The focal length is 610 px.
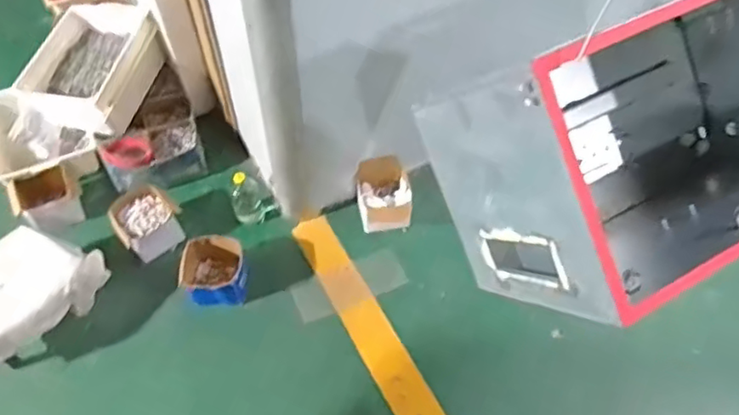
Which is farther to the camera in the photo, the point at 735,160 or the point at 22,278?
the point at 22,278

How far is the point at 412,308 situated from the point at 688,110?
0.82 m

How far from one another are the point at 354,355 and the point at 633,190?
77.6 cm

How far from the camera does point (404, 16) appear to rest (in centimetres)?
146.6

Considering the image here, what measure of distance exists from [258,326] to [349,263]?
283 mm

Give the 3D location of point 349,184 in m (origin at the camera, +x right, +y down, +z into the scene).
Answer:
(-0.056, -0.061, 1.669)

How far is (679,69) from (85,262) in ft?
4.37

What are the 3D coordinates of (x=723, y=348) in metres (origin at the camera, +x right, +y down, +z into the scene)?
(0.908, 0.362, 1.554)

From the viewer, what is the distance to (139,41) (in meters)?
1.72

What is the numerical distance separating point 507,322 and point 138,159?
1.08m

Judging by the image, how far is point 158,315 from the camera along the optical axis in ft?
4.88

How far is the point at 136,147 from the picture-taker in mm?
1675

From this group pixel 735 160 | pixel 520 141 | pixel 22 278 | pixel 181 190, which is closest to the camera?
pixel 520 141

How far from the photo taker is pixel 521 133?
0.69 m

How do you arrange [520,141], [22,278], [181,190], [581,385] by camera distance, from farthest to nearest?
1. [181,190]
2. [581,385]
3. [22,278]
4. [520,141]

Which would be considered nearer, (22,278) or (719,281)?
(22,278)

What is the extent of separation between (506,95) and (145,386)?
3.836ft

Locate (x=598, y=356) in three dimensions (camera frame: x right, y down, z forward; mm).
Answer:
(573, 375, 1514)

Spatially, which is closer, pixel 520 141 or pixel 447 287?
pixel 520 141

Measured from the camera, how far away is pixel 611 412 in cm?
150.7

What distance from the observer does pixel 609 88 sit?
1.00 meters

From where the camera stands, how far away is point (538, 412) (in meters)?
1.54

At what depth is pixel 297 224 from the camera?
66.14 inches
